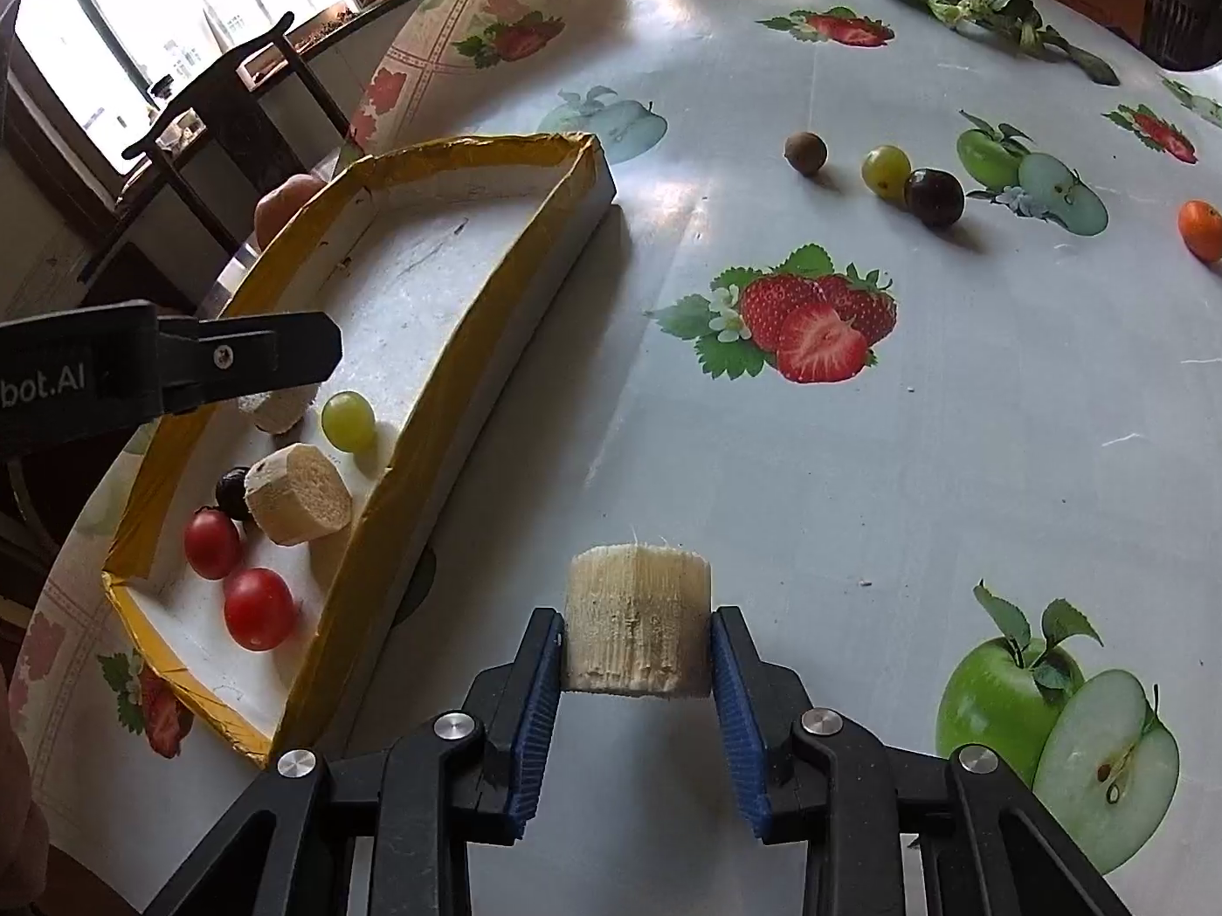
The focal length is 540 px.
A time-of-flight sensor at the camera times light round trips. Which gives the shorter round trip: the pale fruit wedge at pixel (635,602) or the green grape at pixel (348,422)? the pale fruit wedge
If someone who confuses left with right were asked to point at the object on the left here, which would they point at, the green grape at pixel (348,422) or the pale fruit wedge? the pale fruit wedge
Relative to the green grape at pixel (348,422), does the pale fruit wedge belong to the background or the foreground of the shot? the foreground
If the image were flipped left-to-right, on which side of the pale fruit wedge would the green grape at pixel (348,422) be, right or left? right
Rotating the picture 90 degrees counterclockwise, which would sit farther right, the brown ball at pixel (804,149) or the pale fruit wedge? the pale fruit wedge
